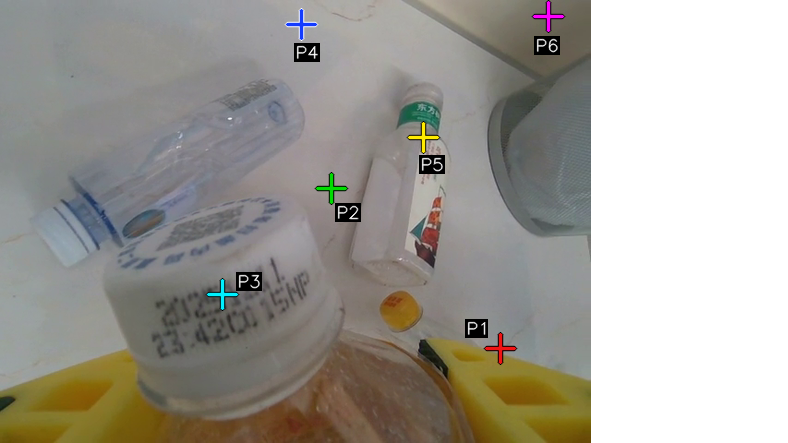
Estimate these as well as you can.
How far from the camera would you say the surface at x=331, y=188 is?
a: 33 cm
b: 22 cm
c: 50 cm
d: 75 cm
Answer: a
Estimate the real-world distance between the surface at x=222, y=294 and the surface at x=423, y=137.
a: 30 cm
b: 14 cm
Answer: a
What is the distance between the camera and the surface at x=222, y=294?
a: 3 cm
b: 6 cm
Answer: b
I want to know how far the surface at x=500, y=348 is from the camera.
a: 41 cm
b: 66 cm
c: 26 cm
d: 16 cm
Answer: a
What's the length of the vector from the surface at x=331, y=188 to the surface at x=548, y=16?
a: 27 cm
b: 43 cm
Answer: b
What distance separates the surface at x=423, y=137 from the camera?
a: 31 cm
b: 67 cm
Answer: a
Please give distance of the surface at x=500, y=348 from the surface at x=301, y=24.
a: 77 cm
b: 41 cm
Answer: b
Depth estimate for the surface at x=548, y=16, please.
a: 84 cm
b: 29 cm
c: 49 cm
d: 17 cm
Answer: c
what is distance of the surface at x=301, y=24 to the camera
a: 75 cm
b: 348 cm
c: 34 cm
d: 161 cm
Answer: c
